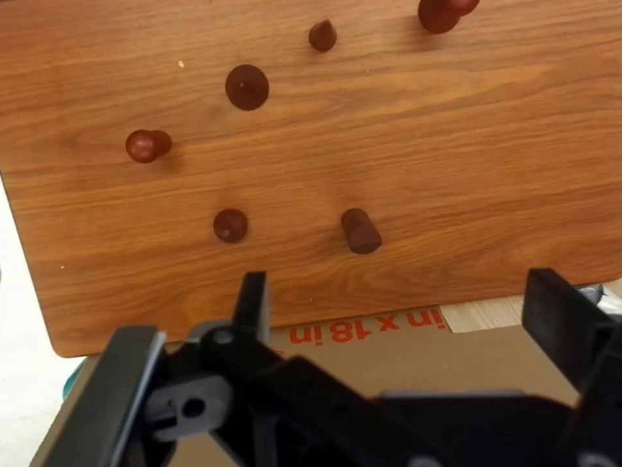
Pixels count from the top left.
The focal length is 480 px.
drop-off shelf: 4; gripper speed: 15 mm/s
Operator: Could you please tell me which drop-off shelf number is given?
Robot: Shelf 4.
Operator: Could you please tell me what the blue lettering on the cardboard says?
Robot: The lettering is red, not blue; it includes "in x 18 in x in".
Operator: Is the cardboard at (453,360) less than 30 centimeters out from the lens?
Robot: no
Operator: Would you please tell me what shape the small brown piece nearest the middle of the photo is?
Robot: Roughly cylindrical.
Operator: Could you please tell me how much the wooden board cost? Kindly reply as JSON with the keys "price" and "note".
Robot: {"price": null, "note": "The price can't be told from the photo."}
